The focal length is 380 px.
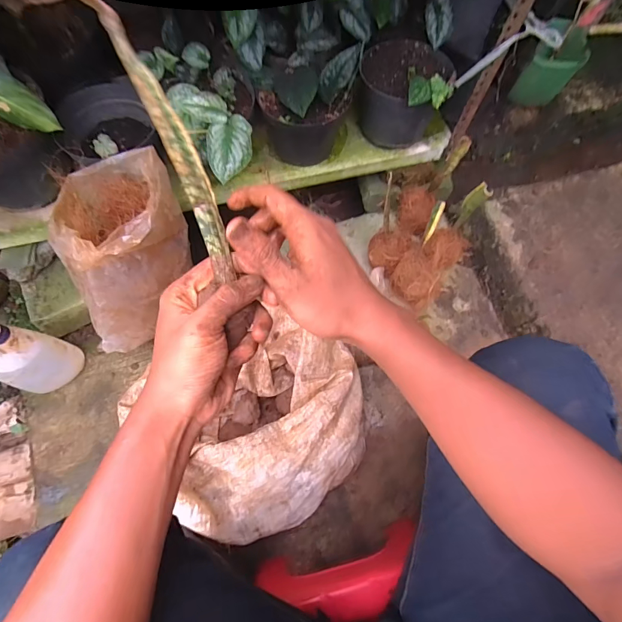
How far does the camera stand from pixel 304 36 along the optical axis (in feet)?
2.393

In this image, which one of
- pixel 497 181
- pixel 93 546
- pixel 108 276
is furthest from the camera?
pixel 497 181

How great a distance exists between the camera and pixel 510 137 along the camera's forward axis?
1077 mm

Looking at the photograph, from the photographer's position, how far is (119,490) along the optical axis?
0.798ft

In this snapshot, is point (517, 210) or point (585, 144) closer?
point (517, 210)

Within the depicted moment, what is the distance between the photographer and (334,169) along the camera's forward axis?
78.1 centimetres

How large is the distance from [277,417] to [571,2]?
1.283 meters

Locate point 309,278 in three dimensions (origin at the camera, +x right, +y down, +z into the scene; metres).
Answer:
(-0.001, -0.023, 0.268)

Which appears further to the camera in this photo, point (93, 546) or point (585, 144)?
point (585, 144)

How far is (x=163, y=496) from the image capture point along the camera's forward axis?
261mm

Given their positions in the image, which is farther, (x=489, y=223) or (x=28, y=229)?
(x=489, y=223)

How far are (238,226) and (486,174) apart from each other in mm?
1115

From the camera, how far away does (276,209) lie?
11.43 inches

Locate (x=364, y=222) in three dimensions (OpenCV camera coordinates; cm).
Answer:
(13.1, -21.9, 92.4)

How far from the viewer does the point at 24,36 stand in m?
0.689

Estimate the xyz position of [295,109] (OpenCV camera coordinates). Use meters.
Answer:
(-0.027, -0.347, 0.645)

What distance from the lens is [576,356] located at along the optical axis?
347mm

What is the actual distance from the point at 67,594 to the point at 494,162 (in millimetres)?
1283

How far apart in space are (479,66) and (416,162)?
0.211 metres

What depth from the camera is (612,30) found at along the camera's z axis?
1.112m

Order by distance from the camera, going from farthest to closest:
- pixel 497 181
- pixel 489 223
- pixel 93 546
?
1. pixel 497 181
2. pixel 489 223
3. pixel 93 546

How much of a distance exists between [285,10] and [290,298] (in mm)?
702

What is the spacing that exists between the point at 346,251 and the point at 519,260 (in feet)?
2.579
